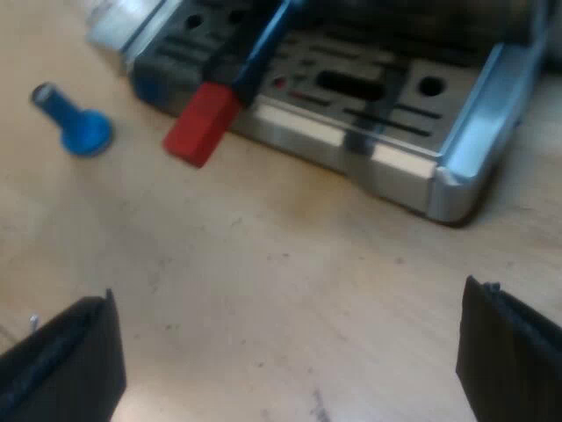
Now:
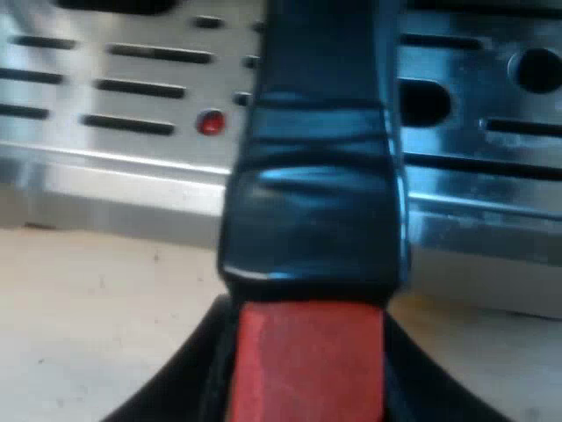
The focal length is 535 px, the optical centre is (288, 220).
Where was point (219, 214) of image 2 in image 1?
[274, 120]
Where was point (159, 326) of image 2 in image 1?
[240, 179]
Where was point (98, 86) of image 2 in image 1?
hidden
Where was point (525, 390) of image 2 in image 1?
[399, 248]
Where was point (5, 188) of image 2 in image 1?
[193, 92]
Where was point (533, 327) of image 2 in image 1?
[417, 221]
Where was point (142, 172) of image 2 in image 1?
hidden
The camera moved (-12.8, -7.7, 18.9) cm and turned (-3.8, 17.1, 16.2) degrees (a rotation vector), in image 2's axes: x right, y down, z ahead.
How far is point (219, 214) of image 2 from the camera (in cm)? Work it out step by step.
Match in image 1: (274, 120)
Lens distortion: small
Without the rotation = (274, 120) rotated by (3.8, -17.1, -16.2) degrees = (73, 108)
Shift in x = 73 − 219 = -146 px
Pixels from centre = 73 − 288 = -215 px
Depth = (focal length × move right − pixels from centre × move ahead) ÷ shift = (535 × (-12.8) − (-215) × 18.9) ÷ (-146) = (-6848 − (-4063.5)) ÷ (-146) = -2784.5 ÷ (-146) = 19.1 cm
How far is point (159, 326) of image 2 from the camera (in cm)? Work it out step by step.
Match in image 1: (240, 179)
Lens distortion: small
Without the rotation = (240, 179) rotated by (3.8, -17.1, -16.2) degrees = (55, 179)
Shift in y = 179 − 326 = -147 px
Pixels from centre = 179 − 220 = -41 px
Depth = (focal length × move down − pixels from centre × move ahead) ÷ shift = (535 × (-7.7) − (-41) × 18.9) ÷ (-147) = (-4119.5 − (-774.9)) ÷ (-147) = -3344.6 ÷ (-147) = 22.8 cm
